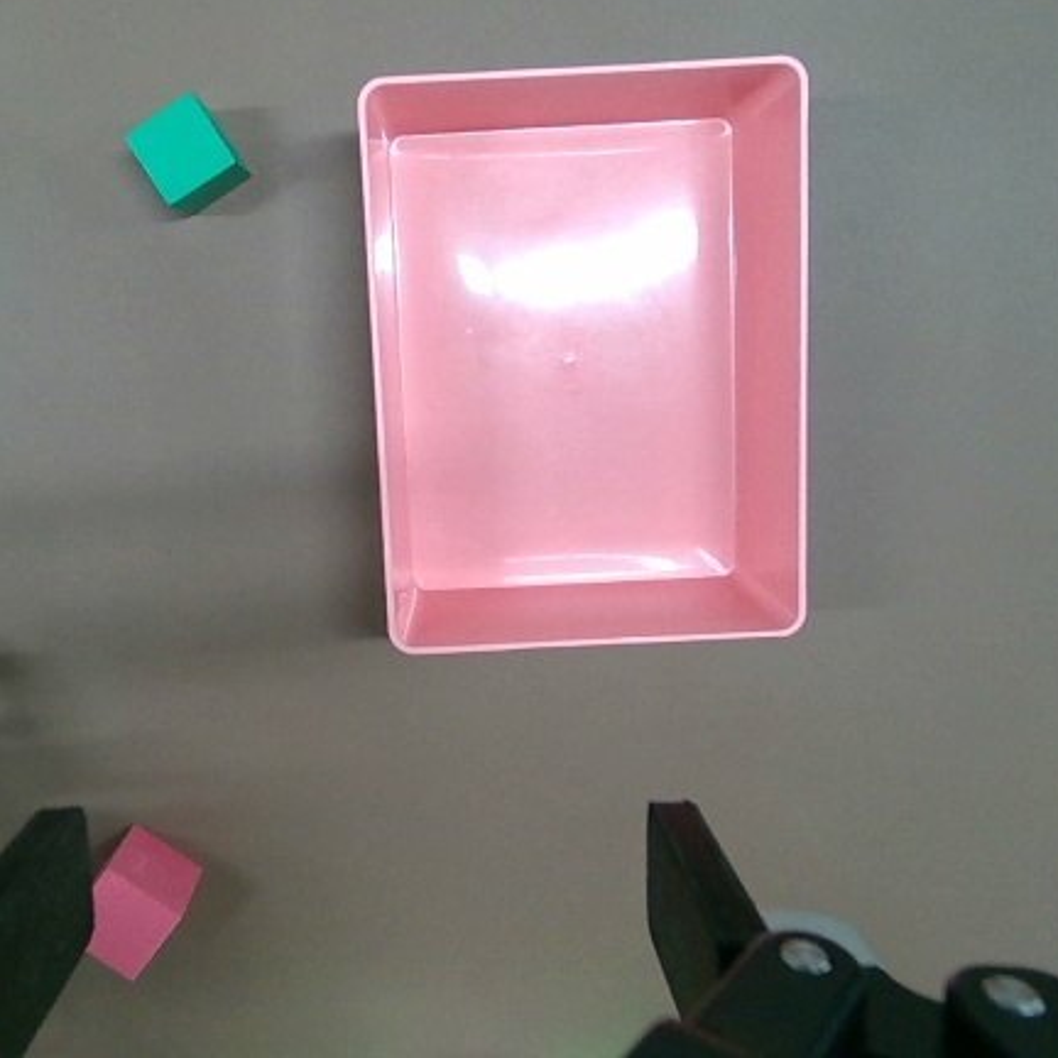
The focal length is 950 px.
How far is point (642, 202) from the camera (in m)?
0.60
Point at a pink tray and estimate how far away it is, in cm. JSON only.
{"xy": [762, 346], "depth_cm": 57.8}
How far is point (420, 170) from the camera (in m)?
0.61
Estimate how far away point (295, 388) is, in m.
0.63
